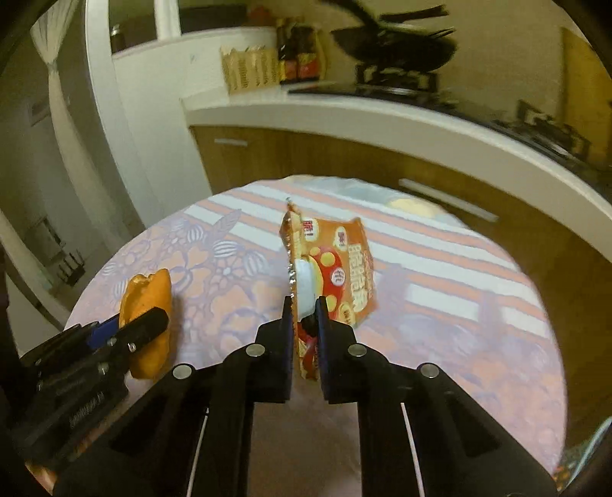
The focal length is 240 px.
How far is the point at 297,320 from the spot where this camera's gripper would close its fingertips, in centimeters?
2.1

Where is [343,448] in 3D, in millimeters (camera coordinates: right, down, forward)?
(24, 130, 111)

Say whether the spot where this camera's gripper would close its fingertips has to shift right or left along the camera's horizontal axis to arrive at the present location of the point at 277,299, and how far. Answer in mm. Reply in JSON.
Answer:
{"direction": "left", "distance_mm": 26}

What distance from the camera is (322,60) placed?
706 mm

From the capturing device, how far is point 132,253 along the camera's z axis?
10.03 inches

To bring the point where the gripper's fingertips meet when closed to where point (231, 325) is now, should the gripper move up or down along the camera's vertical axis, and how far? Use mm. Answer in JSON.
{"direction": "down", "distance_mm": 27}

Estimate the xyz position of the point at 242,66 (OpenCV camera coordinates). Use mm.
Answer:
(-191, -549, 532)

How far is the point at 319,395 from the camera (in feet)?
0.458

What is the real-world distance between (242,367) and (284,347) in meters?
0.019

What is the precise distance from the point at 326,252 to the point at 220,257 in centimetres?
14.3

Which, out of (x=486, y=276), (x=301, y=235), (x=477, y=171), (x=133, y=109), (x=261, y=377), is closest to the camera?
(x=261, y=377)

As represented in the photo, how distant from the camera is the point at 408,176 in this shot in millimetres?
295

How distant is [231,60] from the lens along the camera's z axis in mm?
514

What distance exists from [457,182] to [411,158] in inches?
2.75

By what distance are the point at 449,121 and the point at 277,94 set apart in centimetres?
38.3

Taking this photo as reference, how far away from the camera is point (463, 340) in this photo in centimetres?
14.9

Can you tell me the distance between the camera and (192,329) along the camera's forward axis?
18.1cm

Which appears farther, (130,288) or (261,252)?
(261,252)

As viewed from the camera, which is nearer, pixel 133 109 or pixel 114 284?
pixel 114 284

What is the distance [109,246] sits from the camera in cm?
76.7

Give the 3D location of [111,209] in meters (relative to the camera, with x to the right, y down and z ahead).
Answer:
(-0.827, -0.167, 0.741)

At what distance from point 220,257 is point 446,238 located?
24.5cm

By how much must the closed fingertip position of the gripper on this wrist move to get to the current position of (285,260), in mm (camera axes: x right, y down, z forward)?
(-21, -25, 96)

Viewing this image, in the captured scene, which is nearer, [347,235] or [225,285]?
[347,235]

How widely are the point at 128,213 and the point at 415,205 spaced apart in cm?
108.9

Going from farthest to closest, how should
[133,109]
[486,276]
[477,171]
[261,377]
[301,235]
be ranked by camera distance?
[133,109] > [477,171] > [486,276] > [301,235] > [261,377]

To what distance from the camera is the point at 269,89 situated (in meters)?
0.612
